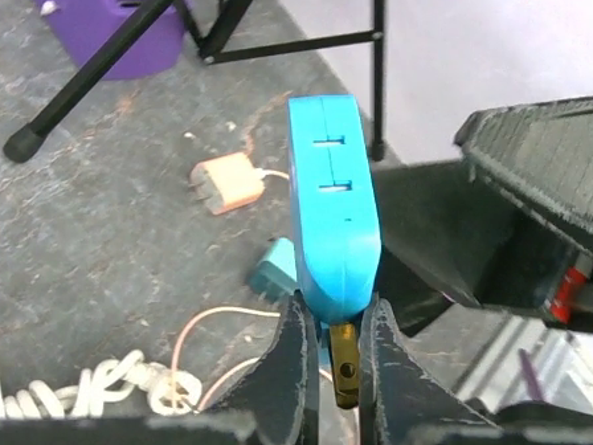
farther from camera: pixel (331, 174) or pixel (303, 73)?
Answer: Farther: pixel (303, 73)
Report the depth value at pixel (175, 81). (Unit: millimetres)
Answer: Looks like 533 mm.
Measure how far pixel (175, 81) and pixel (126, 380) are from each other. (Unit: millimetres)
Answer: It comes to 281 mm.
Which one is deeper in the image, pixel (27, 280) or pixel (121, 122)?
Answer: That would be pixel (121, 122).
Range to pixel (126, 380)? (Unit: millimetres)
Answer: Estimated at 366 mm.
